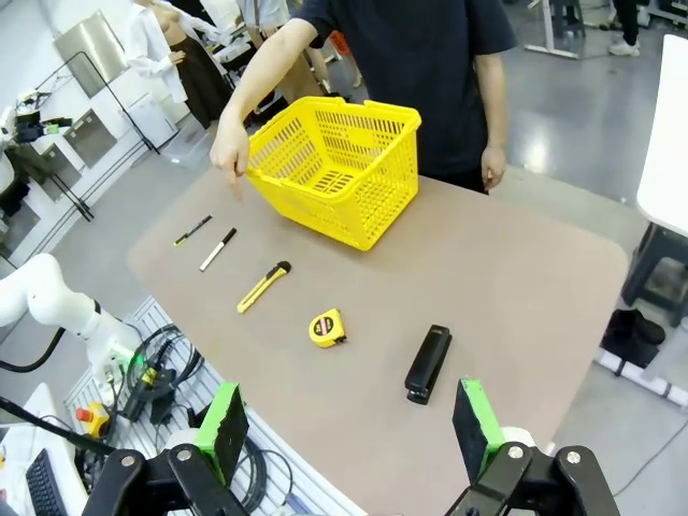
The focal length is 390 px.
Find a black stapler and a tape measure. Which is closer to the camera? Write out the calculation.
Black stapler: at (421, 376), depth ≈ 53.9 cm
Tape measure: at (326, 330), depth ≈ 66.1 cm
Depths: 53.9 < 66.1
Closer to the camera: black stapler
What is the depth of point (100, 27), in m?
2.883
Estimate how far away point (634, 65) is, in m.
2.281
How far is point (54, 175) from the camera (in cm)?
315.4
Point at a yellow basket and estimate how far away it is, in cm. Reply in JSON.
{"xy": [333, 161], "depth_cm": 94.8}
